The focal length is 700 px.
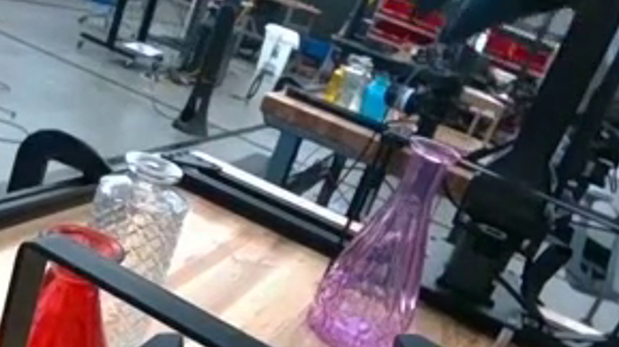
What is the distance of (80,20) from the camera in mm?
4735

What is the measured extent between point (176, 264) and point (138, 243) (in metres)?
0.212

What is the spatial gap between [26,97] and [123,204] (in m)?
3.361

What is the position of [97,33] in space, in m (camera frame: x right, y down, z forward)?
(-1.412, -0.926, 4.580)

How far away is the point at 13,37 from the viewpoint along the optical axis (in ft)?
14.116

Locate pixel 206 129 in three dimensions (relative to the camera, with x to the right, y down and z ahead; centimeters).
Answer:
(-57.7, -23.8, 384.3)

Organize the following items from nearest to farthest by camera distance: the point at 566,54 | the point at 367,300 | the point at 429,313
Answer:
the point at 367,300, the point at 566,54, the point at 429,313

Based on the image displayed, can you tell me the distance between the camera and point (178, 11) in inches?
177.41

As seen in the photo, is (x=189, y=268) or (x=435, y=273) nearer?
(x=189, y=268)

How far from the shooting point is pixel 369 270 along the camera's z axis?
1.577ft

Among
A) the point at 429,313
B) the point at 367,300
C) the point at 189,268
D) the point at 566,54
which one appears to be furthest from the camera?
the point at 429,313

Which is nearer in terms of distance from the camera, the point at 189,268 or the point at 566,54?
the point at 189,268

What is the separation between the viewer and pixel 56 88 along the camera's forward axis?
381.1cm

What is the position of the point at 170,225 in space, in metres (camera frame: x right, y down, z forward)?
(-0.085, 0.032, 0.412)

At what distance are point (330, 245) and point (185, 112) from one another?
3208 mm

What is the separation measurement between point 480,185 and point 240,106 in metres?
3.614

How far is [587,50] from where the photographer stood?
66.7cm

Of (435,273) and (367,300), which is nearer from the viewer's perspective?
(367,300)

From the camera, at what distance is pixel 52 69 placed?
13.755ft

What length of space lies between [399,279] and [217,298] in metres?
0.165

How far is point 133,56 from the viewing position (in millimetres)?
4494

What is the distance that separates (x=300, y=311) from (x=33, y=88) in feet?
11.331

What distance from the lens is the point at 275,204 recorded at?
844 millimetres
